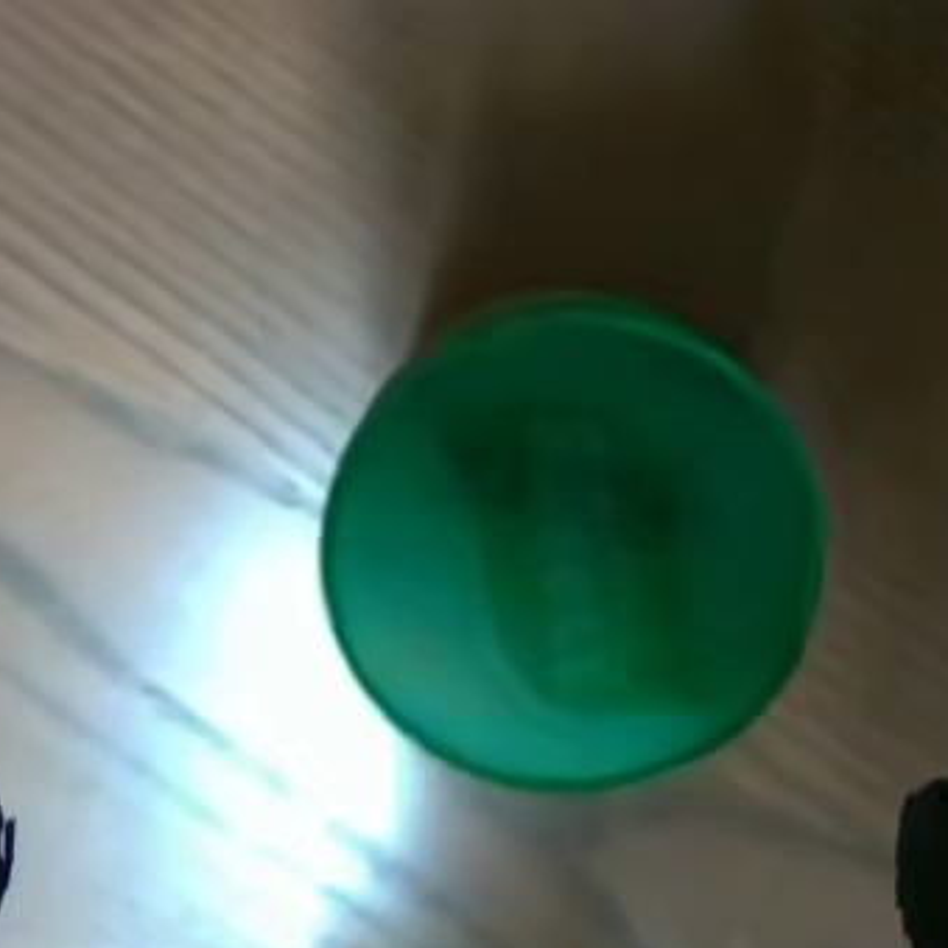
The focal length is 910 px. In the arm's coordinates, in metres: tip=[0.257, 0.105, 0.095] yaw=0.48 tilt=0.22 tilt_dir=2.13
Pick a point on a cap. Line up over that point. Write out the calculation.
Cap: pixel (574, 538)
Going straight down, the gripper lands at: (452, 718)
Gap right in the picture ≈ 0.015 m
Gap up in the picture ≈ 0.025 m
Picture right, in the arm's axes = (cos(yaw), sin(yaw)) = (cos(0.48), sin(0.48)) = (0.887, 0.462)
Picture up, in the arm's axes = (-sin(yaw), cos(yaw)) = (-0.462, 0.887)
Move = gap right · picture right + gap up · picture up = 0.015 · (0.887, 0.462) + 0.025 · (-0.462, 0.887) = (0.002, 0.029) m
Goal = tip + move = (0.257, 0.105) + (0.002, 0.029) = (0.259, 0.134) m
Length of the move = √(0.002² + 0.029²) = 0.029 m
Lined up already (within 0.02 m)? 0.029 ≥ 0.02, so no
